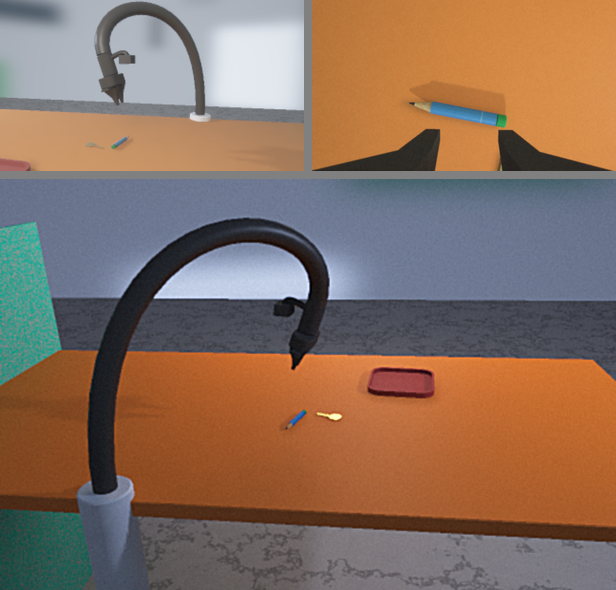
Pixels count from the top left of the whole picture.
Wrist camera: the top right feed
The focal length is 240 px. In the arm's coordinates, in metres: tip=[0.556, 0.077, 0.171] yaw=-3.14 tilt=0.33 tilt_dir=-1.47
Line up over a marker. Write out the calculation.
Marker: at (463, 113)
Spot straight below the gripper: (473, 111)
Error right in the image ≈ -0.010 m
Error up in the image ≈ -0.002 m
Image right, in the arm's axes = (cos(yaw), sin(yaw)) = (cos(-3.14), sin(-3.14)) = (-1.000, -0.002)
Image up, in the arm's axes = (-sin(yaw), cos(yaw)) = (0.002, -1.000)
Move = error right · image right + error up · image up = -0.010 · (-1.000, -0.002) + (-0.002) · (0.002, -1.000) = (0.010, 0.002) m
Target = tip + move = (0.556, 0.077) + (0.010, 0.002) = (0.566, 0.079) m
Distance to move = √(0.010² + 0.002²) = 0.010 m
Already lined up (within 0.02 m)? 0.010 < 0.02, so yes
